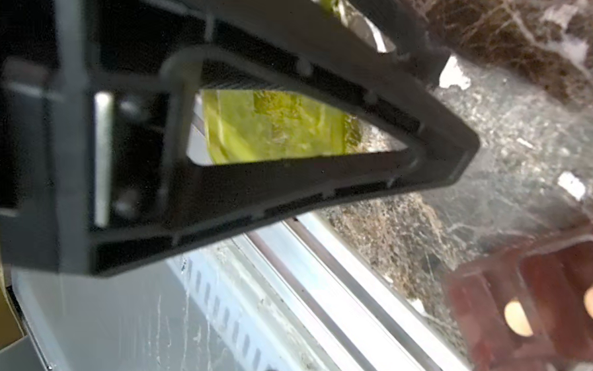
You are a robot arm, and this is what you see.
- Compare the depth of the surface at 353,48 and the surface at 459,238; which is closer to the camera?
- the surface at 353,48
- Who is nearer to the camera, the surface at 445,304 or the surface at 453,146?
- the surface at 453,146
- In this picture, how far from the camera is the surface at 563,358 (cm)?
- about 11.3 centimetres
